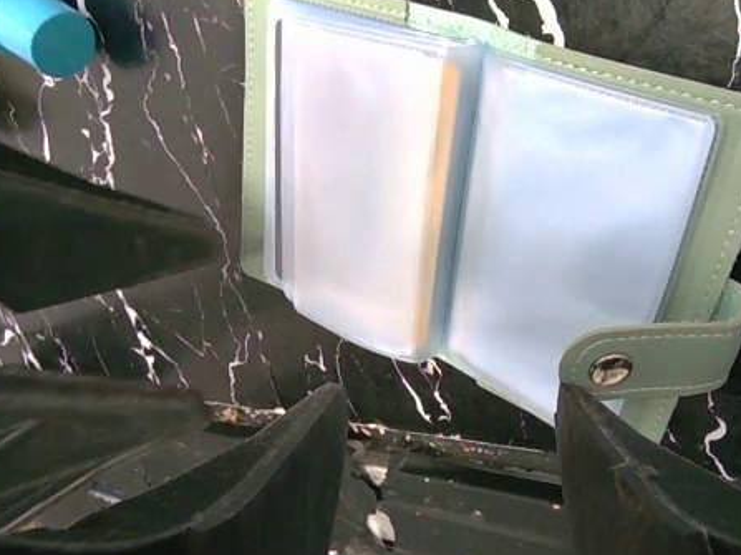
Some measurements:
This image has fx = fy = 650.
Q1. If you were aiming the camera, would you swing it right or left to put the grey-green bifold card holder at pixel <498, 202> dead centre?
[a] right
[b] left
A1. a

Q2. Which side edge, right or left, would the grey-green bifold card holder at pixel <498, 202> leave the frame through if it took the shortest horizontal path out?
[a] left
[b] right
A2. b

